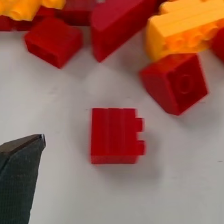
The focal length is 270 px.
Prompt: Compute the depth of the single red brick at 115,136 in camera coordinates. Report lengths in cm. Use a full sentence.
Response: In this image, the depth of the single red brick at 115,136 is roughly 15.2 centimeters.

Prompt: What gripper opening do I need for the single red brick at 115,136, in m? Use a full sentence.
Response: From the image, the width of the single red brick at 115,136 is estimated at 0.027 meters.

